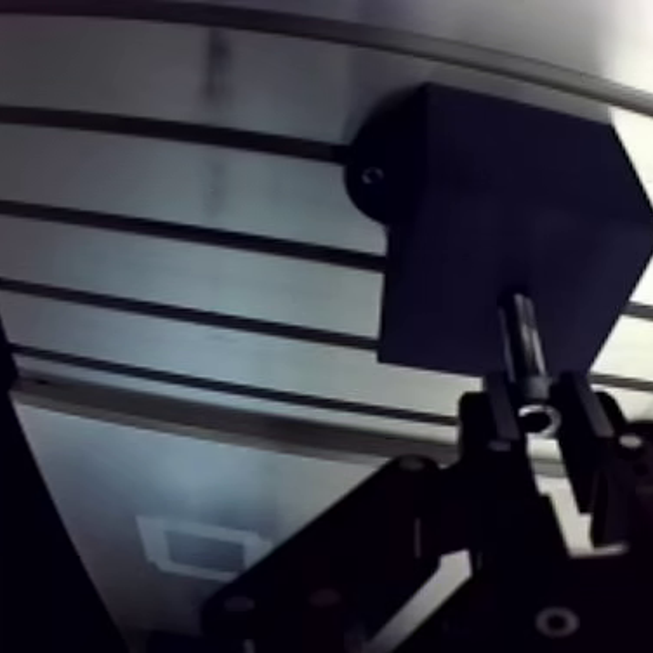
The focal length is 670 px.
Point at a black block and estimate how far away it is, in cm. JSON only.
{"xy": [504, 217], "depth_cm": 18.7}
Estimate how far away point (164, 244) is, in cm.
27.8
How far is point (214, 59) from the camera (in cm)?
21.8
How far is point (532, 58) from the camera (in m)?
0.22
